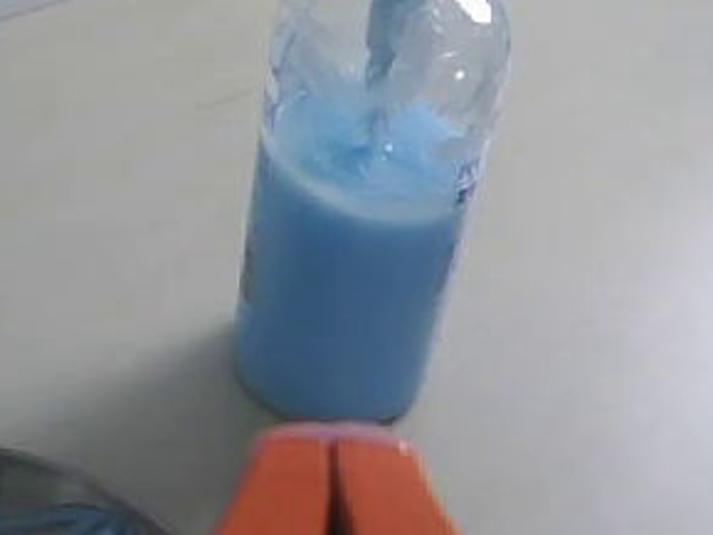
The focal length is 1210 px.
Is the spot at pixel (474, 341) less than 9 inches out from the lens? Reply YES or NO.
NO.

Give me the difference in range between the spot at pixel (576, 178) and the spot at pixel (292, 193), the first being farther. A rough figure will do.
10 inches.

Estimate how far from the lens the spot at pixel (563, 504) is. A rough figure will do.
20 inches.

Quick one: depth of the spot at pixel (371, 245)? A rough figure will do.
17 inches.

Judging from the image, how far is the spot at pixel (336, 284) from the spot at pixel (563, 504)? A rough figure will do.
5 inches.

